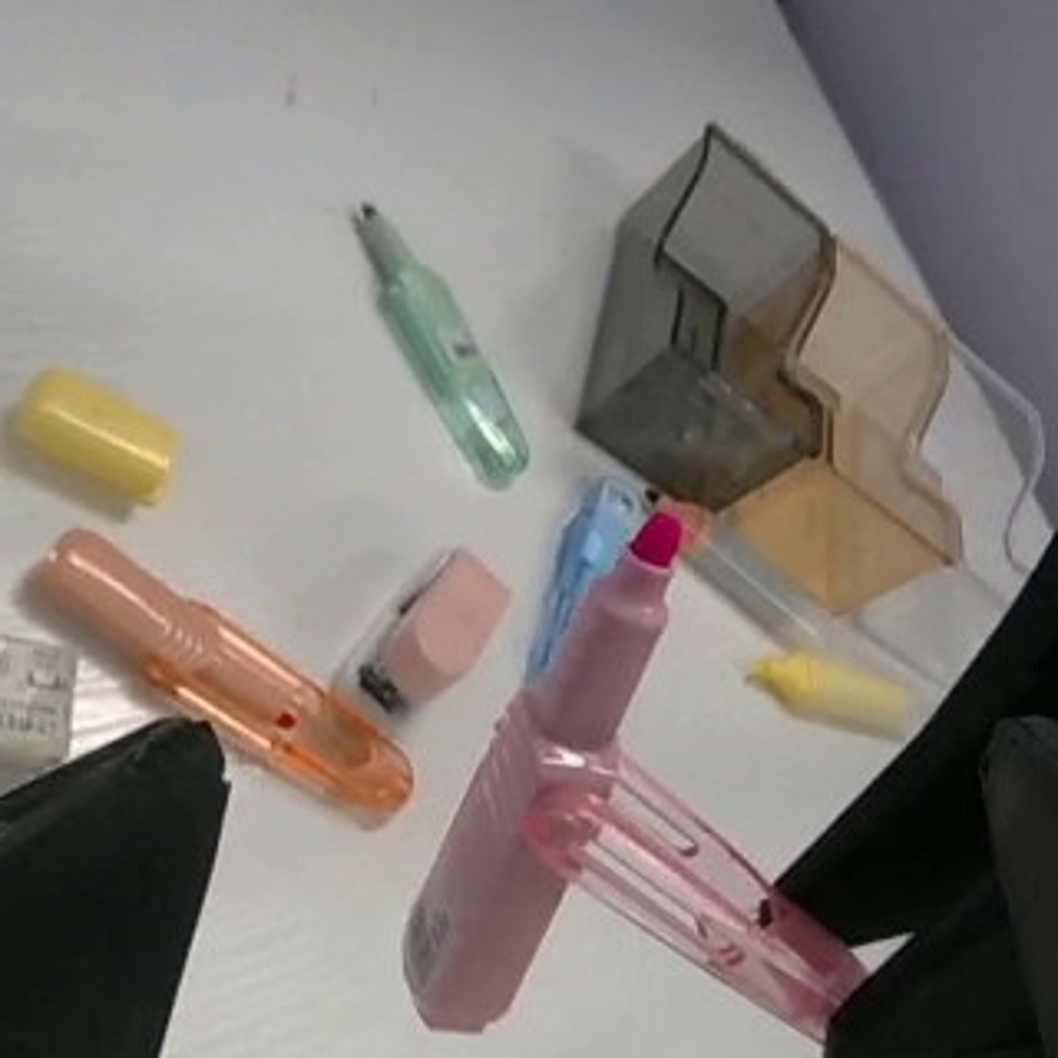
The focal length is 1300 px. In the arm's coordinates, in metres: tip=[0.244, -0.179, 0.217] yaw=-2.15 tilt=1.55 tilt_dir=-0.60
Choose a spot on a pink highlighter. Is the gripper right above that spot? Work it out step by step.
Pink highlighter: pixel (557, 814)
Where the gripper would land: (537, 782)
Gap right in the image ~ 0.004 m
Gap up in the image ~ -0.002 m
Image right, in the arm's axes = (cos(yaw), sin(yaw)) = (cos(-2.15), sin(-2.15)) = (-0.547, -0.837)
Image up, in the arm's axes = (-sin(yaw), cos(yaw)) = (0.837, -0.547)
Move = gap right * image right + gap up * image up = 0.004 * (-0.547, -0.837) + (-0.002) * (0.837, -0.547) = (-0.004, -0.002) m
New position = tip + move = (0.244, -0.179) + (-0.004, -0.002) = (0.240, -0.181) m
Length of the move = sqrt((-0.004)**2 + (-0.002)**2) = 0.004 m
Lined up (within 0.02 m)? 0.004 < 0.02, so yes
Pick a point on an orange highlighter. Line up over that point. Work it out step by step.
Orange highlighter: pixel (196, 656)
Where the gripper would land: (537, 782)
Gap right in the image ~ 0.010 m (as if seen from straight overhead; perspective puts the point's pixel left of the landing spot)
Gap up in the image ~ 0.119 m
Image right, in the arm's axes = (cos(yaw), sin(yaw)) = (cos(-2.15), sin(-2.15)) = (-0.547, -0.837)
Image up, in the arm's axes = (-sin(yaw), cos(yaw)) = (0.837, -0.547)
Move = gap right * image right + gap up * image up = 0.010 * (-0.547, -0.837) + 0.119 * (0.837, -0.547) = (0.094, -0.073) m
New position = tip + move = (0.244, -0.179) + (0.094, -0.073) = (0.338, -0.252) m
Length of the move = sqrt(0.094**2 + (-0.073)**2) = 0.119 m
Lined up to begin with (within 0.02 m)? 0.119 >= 0.02, so no
